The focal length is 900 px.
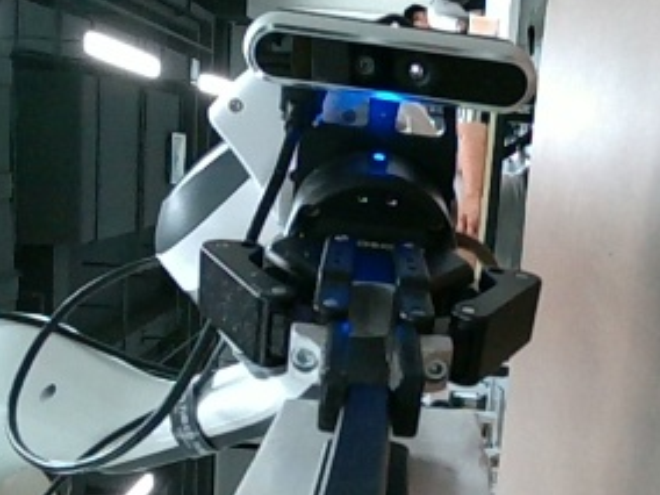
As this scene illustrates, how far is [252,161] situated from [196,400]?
21.2cm

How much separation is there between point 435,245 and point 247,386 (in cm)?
24.0

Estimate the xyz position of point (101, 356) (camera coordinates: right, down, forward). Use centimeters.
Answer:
(-14.1, 6.9, 56.6)

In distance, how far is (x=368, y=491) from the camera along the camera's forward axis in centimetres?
17.6

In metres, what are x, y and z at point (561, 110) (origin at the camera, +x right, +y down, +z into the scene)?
(0.281, -0.165, 1.088)

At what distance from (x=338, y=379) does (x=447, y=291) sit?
0.084 m

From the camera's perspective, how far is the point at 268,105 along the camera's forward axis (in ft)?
1.169

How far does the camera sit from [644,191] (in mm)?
614

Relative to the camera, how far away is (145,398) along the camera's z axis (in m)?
0.557

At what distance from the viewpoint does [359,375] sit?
23.1 cm

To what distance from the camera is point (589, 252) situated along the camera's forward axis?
80.4cm

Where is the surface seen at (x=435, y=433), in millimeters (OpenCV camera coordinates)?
(29, 51, 244)

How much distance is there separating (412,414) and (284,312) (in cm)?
7.1

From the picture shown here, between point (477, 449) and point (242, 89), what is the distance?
0.188 metres

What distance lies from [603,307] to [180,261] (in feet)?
1.328

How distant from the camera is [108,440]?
54.4 centimetres

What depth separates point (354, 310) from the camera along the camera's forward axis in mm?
264

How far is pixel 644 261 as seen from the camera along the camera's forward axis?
1.946 feet
